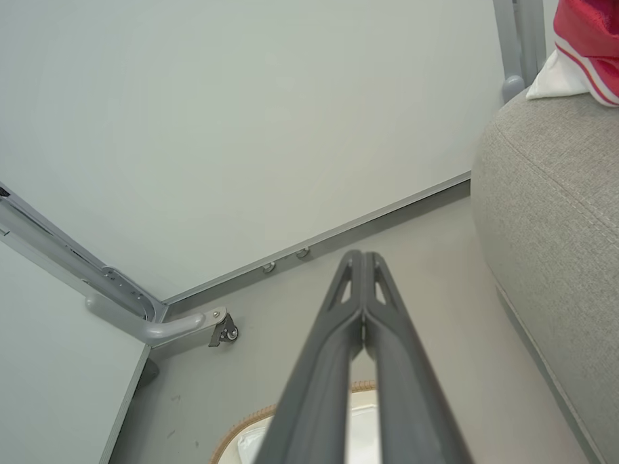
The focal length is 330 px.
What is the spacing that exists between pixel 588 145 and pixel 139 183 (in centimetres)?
73.1

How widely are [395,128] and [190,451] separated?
729 mm

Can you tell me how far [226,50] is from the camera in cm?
55.2

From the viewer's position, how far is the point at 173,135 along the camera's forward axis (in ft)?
2.107

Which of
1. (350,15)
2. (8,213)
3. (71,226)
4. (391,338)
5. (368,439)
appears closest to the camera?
(391,338)

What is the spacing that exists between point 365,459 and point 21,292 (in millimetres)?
644

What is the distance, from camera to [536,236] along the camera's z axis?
254 millimetres

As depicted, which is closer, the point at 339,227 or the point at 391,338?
the point at 391,338

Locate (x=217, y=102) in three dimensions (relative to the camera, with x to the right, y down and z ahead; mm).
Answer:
(-159, -227, 604)

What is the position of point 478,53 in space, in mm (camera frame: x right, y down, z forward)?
(291, -310, 535)

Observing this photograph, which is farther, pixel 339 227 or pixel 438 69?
pixel 339 227

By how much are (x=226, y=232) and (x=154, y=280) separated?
0.822 ft

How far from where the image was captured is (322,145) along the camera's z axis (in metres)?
0.649

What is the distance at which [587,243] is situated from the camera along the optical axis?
20.5cm

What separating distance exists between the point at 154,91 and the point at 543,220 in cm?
61.5

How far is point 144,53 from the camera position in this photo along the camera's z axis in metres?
0.556

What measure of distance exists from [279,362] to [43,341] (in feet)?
1.376

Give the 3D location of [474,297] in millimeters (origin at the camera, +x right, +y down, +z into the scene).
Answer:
(288, 116, 549)

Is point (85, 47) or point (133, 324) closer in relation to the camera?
point (85, 47)

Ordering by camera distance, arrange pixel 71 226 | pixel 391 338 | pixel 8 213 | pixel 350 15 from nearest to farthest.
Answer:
pixel 391 338 → pixel 350 15 → pixel 8 213 → pixel 71 226

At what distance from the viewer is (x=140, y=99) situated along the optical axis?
0.603 metres

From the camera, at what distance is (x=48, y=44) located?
545mm

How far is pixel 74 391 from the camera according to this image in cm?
63.8
